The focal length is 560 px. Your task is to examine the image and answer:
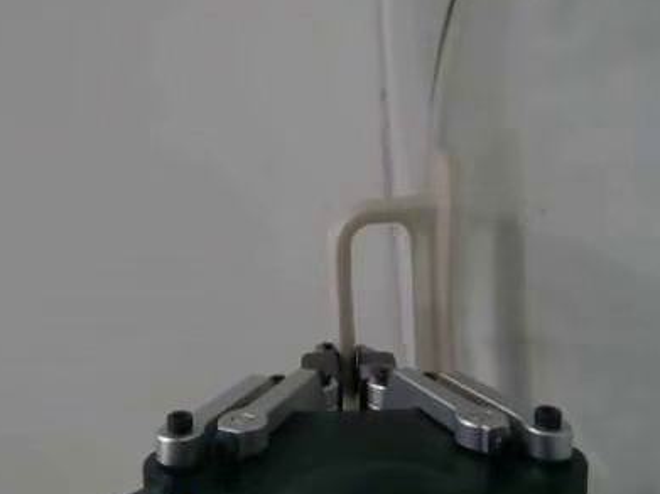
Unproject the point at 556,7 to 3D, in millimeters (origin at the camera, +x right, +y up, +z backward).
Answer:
(70, 74, -172)

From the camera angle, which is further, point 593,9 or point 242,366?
point 242,366

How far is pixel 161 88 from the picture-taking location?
0.551 meters

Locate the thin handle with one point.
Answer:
[346,279]

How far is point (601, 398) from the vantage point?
17.0 centimetres

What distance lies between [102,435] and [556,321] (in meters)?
0.542

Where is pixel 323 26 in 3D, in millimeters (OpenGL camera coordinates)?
(-7, 218, -543)

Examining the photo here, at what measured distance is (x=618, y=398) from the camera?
0.527 feet

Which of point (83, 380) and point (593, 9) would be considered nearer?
point (593, 9)

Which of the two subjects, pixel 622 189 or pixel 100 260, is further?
pixel 100 260

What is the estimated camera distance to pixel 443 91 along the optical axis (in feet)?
1.049

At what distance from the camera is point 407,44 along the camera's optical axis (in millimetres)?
412

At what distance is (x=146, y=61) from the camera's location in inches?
21.57

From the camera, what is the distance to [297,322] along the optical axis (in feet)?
1.903

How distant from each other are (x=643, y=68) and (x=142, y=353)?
54.8 cm

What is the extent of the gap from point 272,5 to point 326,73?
0.278ft

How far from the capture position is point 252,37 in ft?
1.789

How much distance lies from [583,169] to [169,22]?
48.7 centimetres
